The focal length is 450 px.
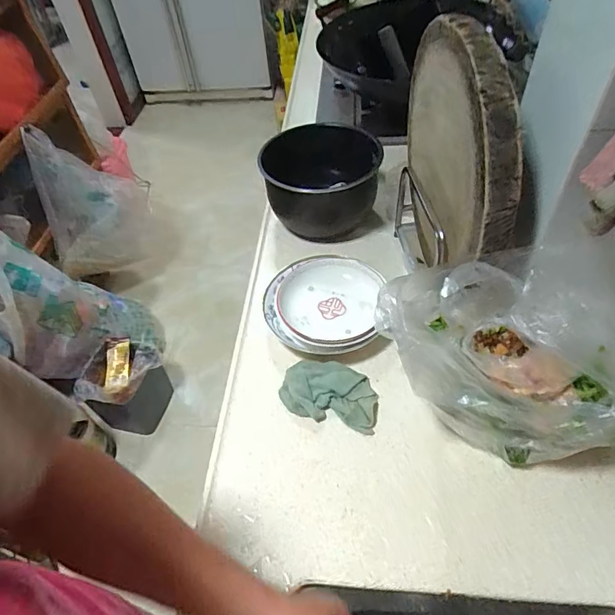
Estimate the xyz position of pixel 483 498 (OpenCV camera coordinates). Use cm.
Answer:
(22.2, 24.1, 56.1)

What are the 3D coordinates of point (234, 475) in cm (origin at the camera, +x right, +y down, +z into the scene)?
(-9.9, 22.7, 60.1)

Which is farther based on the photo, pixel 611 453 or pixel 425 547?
pixel 611 453

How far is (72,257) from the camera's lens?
63.83 inches

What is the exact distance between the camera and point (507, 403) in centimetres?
52.6

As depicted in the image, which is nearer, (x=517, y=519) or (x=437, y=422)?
(x=517, y=519)

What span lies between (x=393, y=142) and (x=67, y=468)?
101.0 centimetres

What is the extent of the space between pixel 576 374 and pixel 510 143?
0.904 feet

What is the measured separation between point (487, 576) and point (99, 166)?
1.909 metres

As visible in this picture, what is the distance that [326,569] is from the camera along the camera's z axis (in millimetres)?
521

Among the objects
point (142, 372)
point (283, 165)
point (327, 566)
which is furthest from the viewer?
point (142, 372)

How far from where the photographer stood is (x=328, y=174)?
3.052 feet

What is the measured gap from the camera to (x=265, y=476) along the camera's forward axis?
0.598 m

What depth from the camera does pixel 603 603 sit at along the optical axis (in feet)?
1.593

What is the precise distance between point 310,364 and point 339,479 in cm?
17.6

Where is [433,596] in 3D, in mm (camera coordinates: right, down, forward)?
(142, 326, 503)

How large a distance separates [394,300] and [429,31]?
408 mm

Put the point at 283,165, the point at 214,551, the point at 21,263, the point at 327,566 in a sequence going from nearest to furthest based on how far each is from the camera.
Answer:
the point at 214,551, the point at 327,566, the point at 283,165, the point at 21,263

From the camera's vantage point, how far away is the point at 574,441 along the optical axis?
513mm

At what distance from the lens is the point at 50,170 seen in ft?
4.806

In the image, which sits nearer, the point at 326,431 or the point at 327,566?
the point at 327,566

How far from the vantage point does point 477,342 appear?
59.5cm

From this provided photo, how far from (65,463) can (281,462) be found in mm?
298
